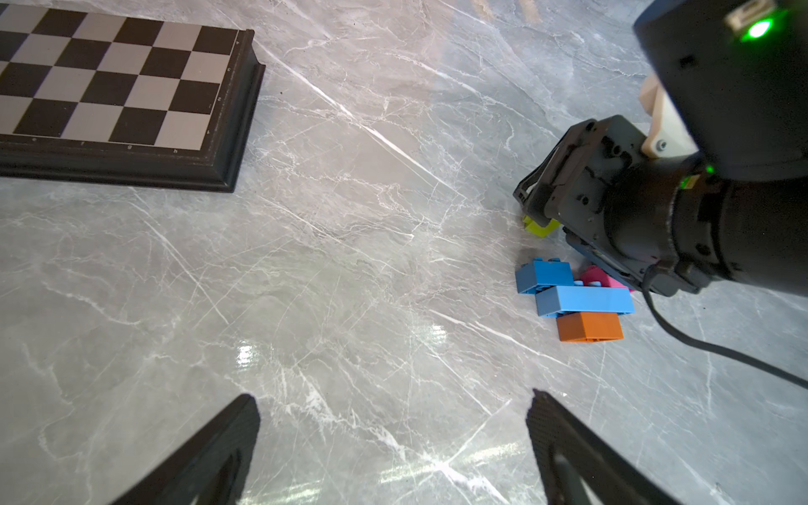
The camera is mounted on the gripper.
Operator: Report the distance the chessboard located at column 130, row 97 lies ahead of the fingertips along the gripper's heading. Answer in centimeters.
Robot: 21.2 centimeters more.
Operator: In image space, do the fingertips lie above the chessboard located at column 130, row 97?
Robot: No.
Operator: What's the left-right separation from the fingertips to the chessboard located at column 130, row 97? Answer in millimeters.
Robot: Around 229 millimeters to the left.
